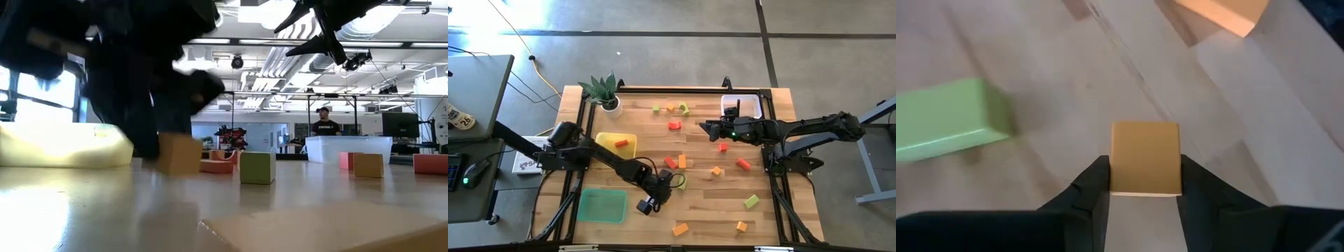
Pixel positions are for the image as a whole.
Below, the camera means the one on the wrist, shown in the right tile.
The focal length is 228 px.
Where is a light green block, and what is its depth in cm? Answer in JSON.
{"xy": [944, 125], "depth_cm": 11.3}
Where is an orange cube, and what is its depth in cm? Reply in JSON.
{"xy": [1145, 158], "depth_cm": 9.6}
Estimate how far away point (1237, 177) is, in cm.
14.1
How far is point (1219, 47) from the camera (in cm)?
15.7
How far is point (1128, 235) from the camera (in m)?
0.133
